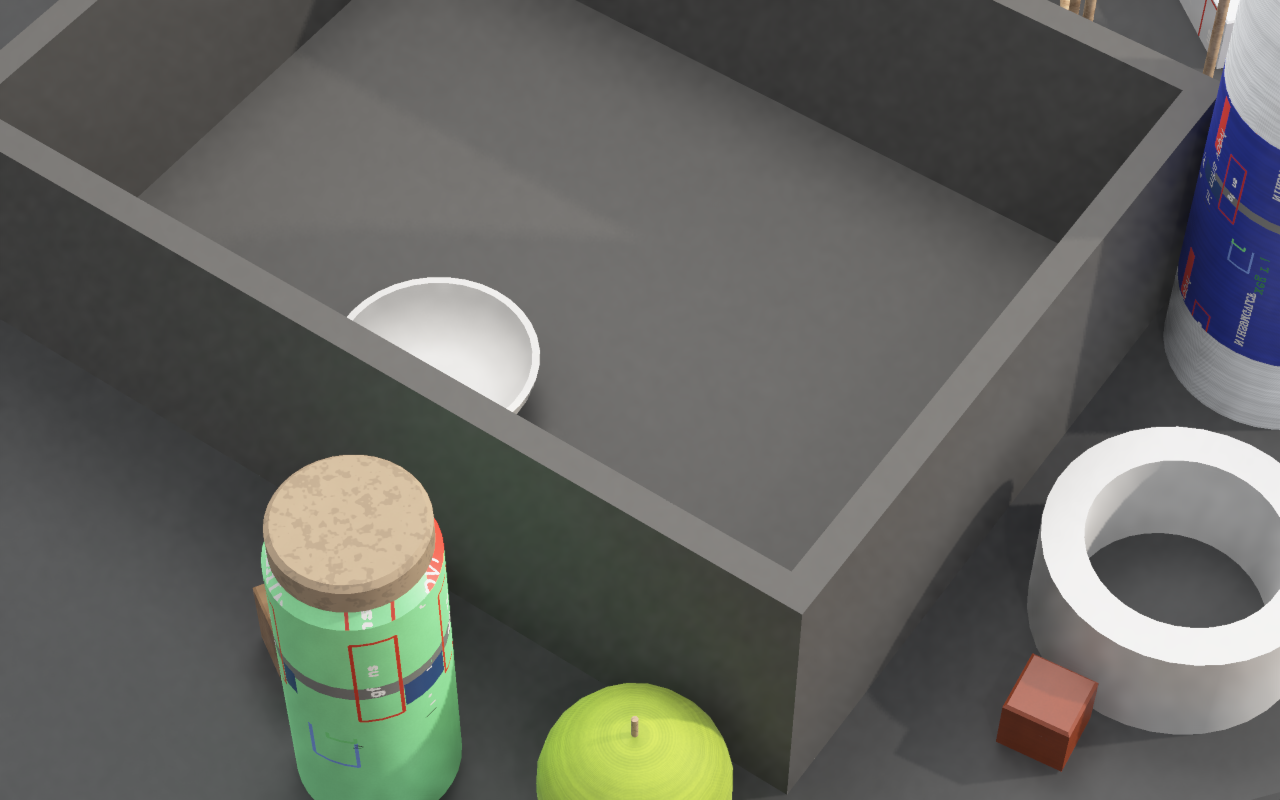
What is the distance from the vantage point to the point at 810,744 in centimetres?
105.1

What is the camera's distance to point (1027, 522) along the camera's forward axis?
1.132 meters

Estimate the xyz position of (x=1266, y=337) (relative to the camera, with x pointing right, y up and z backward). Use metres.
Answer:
(0.244, 0.024, -1.118)

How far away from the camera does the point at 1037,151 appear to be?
46.64 inches

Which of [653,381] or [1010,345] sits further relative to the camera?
[653,381]

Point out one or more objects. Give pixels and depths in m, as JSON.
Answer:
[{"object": "jar", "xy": [363, 631], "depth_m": 0.942}, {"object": "cube", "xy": [1046, 712], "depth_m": 1.047}]

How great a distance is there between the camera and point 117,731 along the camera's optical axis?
1072 mm

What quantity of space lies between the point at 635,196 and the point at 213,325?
0.228 m

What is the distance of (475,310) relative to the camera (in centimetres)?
117.0

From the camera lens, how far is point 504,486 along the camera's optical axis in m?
1.027

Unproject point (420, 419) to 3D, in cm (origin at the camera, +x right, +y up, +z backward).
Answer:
(-7.9, -0.7, -103.1)

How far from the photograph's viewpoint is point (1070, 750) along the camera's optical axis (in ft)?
3.477

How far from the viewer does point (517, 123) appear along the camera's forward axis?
1.258 meters

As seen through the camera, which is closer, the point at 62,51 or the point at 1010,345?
the point at 1010,345

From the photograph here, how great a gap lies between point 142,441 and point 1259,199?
17.65 inches

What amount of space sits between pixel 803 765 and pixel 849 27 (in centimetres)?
32.7

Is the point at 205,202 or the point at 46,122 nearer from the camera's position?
the point at 46,122
